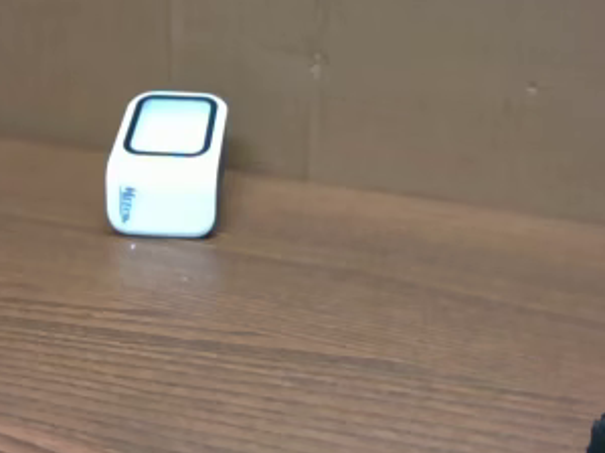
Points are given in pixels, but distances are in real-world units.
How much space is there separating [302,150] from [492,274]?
22.7 centimetres

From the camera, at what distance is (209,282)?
0.483 metres

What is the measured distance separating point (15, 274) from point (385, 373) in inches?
10.92

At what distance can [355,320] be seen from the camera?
0.448 metres

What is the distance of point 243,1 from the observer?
23.56 inches

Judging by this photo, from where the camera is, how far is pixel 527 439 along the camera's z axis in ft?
1.179

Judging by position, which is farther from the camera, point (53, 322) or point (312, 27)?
point (312, 27)

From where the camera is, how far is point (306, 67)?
1.999 feet

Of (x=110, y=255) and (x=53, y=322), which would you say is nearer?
(x=53, y=322)

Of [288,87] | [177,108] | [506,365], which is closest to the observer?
[506,365]

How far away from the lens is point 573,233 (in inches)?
23.05

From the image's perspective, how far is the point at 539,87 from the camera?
1.847 ft

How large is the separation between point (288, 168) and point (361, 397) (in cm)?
32.4

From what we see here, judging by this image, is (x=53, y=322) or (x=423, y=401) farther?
(x=53, y=322)

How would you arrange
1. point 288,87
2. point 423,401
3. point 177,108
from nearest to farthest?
1. point 423,401
2. point 177,108
3. point 288,87

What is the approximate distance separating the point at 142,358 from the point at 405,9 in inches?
14.39

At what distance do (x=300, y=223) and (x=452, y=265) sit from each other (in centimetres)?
13.4

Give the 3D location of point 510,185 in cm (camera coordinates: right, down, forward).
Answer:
(19.0, -3.8, 60.6)

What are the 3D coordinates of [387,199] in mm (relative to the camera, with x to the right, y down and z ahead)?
(81, -26, 632)

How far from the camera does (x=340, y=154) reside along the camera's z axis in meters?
0.638

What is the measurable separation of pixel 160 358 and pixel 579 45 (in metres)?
0.412

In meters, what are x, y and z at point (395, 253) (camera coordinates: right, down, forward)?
(0.075, 0.022, 0.537)

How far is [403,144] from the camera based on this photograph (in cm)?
61.7
